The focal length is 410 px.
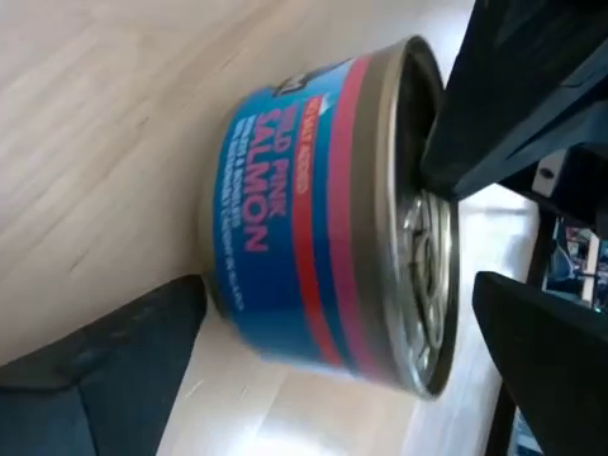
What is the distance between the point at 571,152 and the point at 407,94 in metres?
0.141

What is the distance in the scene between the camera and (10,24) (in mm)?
63

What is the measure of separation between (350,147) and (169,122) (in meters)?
0.040

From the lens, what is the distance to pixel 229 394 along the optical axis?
0.114 meters

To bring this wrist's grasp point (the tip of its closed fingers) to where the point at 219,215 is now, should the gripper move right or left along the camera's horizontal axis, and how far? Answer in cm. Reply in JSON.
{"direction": "left", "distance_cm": 2.6}

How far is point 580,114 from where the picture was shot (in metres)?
0.127

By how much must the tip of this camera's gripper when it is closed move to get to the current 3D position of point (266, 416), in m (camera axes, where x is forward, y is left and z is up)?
(0.019, 0.019, -0.041)

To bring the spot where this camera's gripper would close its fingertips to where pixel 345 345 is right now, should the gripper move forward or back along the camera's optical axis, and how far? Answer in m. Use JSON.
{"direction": "back", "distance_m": 0.018}

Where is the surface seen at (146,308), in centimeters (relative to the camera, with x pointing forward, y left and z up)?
(8.1, 3.1, -1.6)

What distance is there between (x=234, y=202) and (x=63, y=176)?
3.4 cm

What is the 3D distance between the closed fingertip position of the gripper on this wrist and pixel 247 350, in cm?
3.0

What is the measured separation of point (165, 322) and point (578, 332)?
0.077 meters

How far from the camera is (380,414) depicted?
7.96 inches

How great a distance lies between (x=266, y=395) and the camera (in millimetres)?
127

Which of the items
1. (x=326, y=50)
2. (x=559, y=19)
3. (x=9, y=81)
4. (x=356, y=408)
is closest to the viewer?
(x=9, y=81)

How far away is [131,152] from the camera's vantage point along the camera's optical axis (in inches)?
3.24

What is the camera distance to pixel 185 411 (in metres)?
0.101

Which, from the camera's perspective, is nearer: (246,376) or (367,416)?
(246,376)

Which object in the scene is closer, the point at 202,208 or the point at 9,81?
the point at 9,81

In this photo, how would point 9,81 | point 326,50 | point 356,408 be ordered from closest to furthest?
point 9,81
point 326,50
point 356,408

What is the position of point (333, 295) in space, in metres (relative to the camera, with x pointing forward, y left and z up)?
(0.085, -0.006, -0.014)

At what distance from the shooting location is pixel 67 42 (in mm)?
70

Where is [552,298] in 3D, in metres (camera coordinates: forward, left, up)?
(0.087, -0.052, -0.015)

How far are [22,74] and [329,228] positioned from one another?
60 millimetres

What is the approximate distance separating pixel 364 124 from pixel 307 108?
15mm

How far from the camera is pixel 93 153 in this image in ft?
0.250

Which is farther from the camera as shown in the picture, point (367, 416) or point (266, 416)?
point (367, 416)
